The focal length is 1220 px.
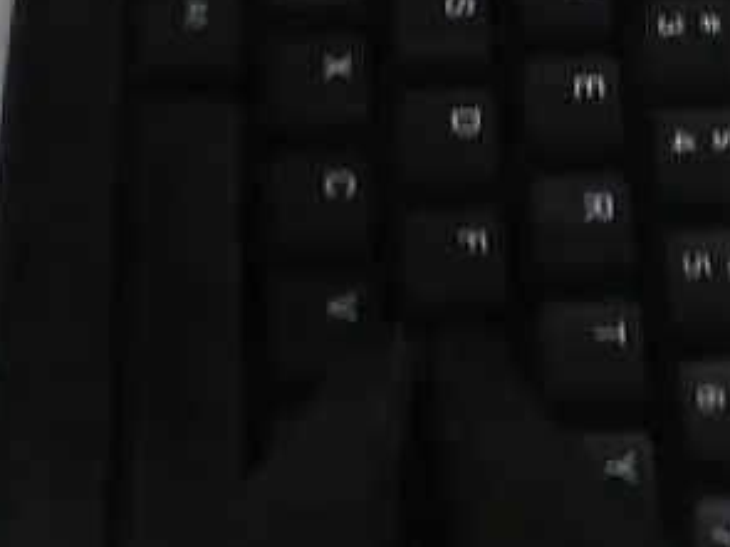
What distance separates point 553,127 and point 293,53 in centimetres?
4.1

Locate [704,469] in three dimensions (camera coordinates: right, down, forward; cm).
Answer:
(4.7, 2.7, 17.1)

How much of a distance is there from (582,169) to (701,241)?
0.065ft

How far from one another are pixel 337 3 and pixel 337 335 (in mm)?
50

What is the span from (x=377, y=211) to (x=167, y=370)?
1.47 inches

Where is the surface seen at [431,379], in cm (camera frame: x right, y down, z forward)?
(0.6, 0.9, 10.3)

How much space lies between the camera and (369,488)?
8.6cm

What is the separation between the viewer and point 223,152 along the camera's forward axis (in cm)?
18.0

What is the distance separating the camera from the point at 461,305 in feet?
0.576

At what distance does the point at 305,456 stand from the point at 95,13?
118 millimetres

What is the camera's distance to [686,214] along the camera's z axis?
0.587ft

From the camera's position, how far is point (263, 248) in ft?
0.587

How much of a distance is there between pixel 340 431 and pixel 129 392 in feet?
0.291

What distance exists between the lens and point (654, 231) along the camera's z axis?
7.05 inches

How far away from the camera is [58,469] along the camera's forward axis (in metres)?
0.177

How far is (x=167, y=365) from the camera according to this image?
17.6cm

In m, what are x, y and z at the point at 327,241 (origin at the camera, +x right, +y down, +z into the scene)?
(-0.005, -0.005, 0.177)

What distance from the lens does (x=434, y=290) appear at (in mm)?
176
